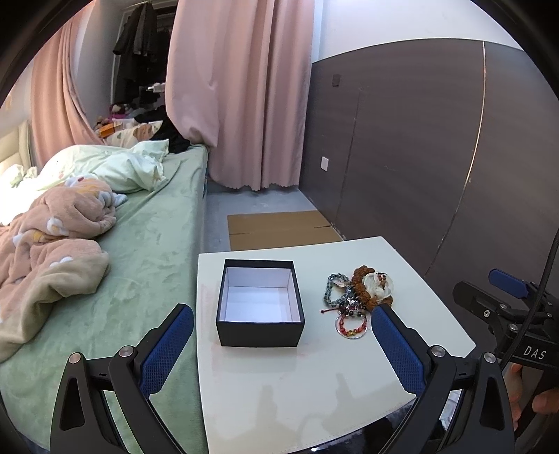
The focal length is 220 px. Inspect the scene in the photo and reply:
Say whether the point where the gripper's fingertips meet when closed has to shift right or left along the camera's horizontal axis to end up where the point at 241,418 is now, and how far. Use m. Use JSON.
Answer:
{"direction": "left", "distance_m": 0.043}

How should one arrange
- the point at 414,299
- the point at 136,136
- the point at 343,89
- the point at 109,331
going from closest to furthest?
the point at 109,331 < the point at 414,299 < the point at 343,89 < the point at 136,136

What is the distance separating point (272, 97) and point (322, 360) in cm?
160.5

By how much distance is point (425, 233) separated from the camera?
0.70 metres

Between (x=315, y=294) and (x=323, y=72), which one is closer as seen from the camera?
(x=315, y=294)

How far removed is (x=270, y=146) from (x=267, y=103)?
0.35m

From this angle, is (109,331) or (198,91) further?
(198,91)

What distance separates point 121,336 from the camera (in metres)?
0.23

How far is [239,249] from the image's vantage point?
3.733 feet

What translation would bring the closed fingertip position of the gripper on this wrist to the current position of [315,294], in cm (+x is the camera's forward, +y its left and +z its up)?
(21.8, -5.8, -5.1)

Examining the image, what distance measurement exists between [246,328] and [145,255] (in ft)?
0.97

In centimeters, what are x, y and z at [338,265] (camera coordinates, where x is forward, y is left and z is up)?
(41.2, -11.3, -4.5)

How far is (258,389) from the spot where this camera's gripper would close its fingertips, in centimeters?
16.0

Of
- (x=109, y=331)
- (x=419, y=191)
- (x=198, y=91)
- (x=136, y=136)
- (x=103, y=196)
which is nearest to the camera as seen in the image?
(x=109, y=331)

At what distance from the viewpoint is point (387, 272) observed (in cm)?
40.1

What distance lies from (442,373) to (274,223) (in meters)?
1.36

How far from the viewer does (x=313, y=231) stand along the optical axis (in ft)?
4.40

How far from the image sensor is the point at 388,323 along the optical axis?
0.278 ft

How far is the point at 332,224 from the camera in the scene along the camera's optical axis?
4.605 feet

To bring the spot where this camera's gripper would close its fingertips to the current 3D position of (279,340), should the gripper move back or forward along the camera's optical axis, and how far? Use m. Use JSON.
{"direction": "forward", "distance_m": 0.119}

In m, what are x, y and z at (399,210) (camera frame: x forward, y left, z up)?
(0.826, -0.512, 0.142)

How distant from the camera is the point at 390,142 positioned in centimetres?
80.0

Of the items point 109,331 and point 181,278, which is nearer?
point 109,331

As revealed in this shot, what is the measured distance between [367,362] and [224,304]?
21.4 cm

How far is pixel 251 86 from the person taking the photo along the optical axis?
4.037 feet

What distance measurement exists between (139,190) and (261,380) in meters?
0.73

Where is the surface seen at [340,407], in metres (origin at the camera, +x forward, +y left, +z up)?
(0.192, -0.070, -0.195)
